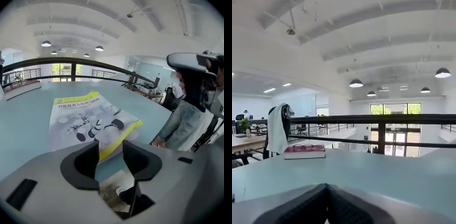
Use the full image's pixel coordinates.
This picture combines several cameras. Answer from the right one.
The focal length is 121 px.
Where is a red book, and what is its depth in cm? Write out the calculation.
Position in the image: (304, 150)
Edges: (284, 152), (324, 152)
Apparent span = 324 - 284 = 40 px
Real span ≈ 28.0 cm
Distance = focal length * real span / apparent span = 121 * 28.0 / 40 = 84.7 cm
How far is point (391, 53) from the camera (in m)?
4.740
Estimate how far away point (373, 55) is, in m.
5.073
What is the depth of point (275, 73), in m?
3.440
